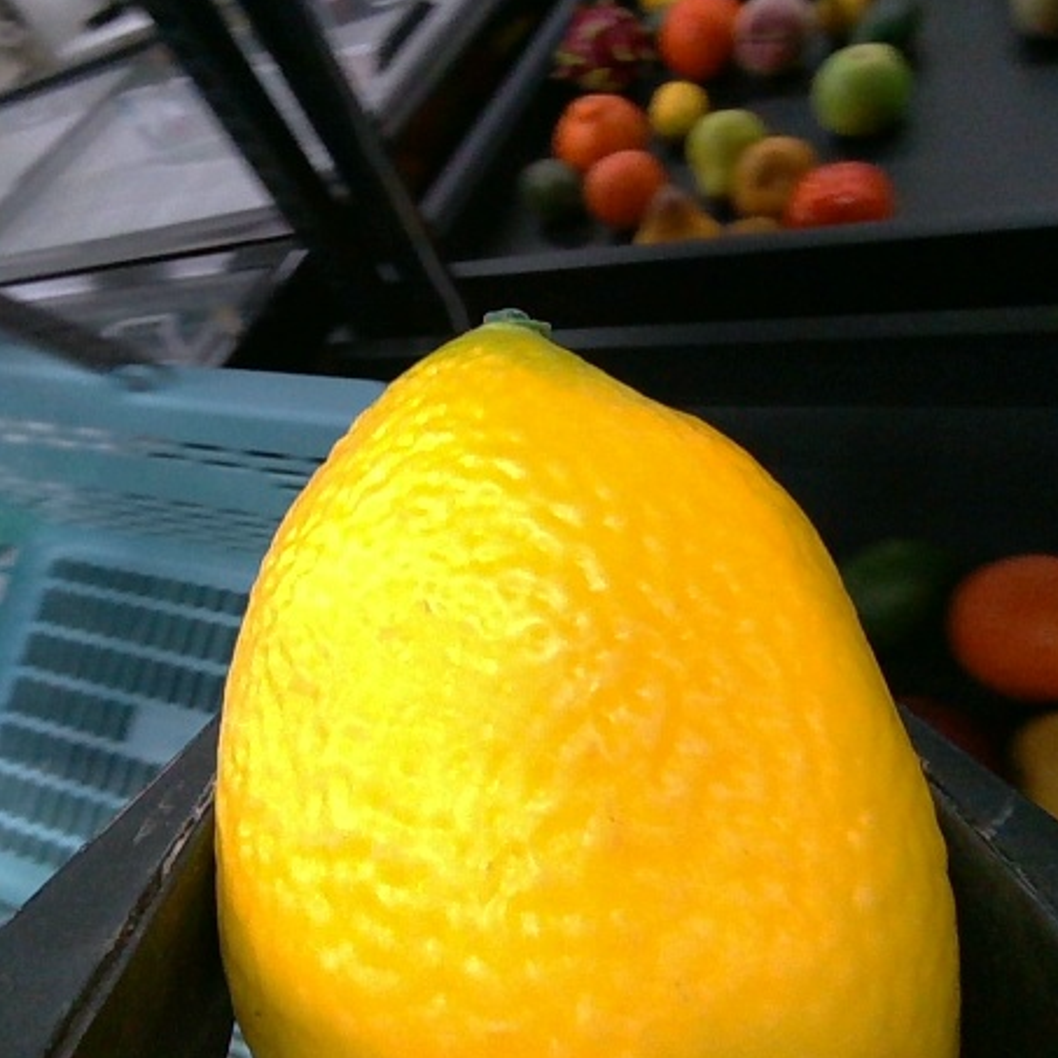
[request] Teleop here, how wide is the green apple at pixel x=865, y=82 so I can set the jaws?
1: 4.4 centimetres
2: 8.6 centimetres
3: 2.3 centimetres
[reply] 2
